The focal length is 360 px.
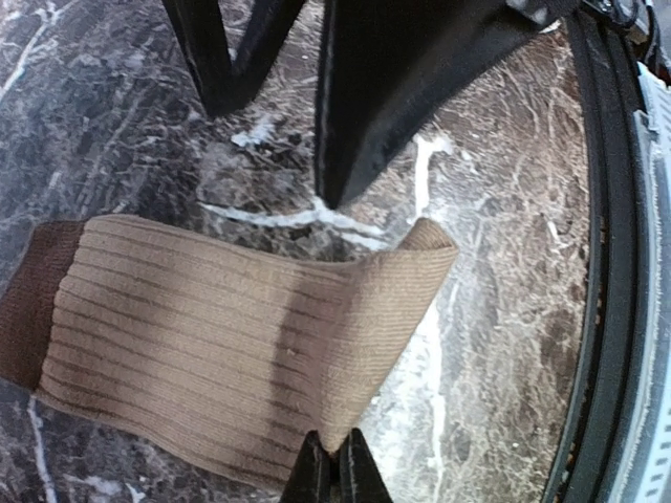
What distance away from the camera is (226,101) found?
0.315 ft

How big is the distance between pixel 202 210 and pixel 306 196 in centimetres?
4.1

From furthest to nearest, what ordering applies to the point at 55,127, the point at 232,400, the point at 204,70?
the point at 55,127, the point at 232,400, the point at 204,70

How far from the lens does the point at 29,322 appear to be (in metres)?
0.110

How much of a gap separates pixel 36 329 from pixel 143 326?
0.172 feet

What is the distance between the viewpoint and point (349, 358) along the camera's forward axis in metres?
0.085

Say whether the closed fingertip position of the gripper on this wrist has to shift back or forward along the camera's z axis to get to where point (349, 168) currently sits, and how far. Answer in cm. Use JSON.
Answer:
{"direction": "back", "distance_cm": 2.3}

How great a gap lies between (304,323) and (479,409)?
8.3 cm

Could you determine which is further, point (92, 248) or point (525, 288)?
point (525, 288)

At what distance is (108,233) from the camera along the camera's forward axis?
0.122m

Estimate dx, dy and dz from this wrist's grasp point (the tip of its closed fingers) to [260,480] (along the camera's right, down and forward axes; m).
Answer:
(-0.025, 0.026, 0.015)

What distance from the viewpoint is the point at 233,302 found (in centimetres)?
11.9

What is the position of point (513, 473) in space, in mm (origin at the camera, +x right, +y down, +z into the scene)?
(84, 99, 126)

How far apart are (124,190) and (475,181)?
0.151m

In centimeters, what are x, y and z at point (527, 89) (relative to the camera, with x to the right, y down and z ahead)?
(11.3, -9.2, 16.6)

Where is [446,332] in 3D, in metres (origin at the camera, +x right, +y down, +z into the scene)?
(0.047, 0.031, 0.135)

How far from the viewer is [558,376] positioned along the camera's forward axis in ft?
0.449

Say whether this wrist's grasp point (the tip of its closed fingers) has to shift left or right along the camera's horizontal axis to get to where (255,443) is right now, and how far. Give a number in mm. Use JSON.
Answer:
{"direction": "left", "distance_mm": 26}

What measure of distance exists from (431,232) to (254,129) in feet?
0.291

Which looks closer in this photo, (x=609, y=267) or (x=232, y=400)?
(x=232, y=400)

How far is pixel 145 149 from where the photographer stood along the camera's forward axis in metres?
0.135

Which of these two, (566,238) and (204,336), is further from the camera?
(566,238)

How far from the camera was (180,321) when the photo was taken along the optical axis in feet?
0.382

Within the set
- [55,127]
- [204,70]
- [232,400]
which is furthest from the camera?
[55,127]

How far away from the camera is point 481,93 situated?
6.31 inches

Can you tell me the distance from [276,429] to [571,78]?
253 millimetres

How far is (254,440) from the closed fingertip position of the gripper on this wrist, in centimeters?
3.4
